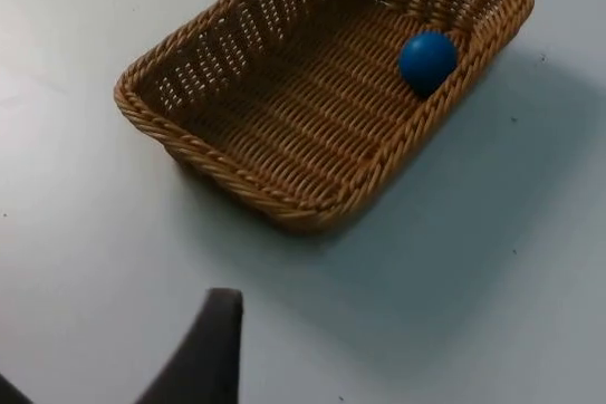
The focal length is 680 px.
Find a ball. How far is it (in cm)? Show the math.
Pixel: (426, 60)
Endpoints: (405, 82), (449, 38)
Size in the image = √((449 − 405)² + (82 − 38)²) = 62 px
Real size ≈ 4.6 cm
Depth = focal length × real size / size in the image = 680 × 4.6 / 62 = 50.5 cm
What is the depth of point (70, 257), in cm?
44.8
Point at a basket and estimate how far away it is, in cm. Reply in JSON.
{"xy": [214, 169], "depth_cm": 41.6}
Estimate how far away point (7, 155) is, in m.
0.506
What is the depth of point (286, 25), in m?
0.578
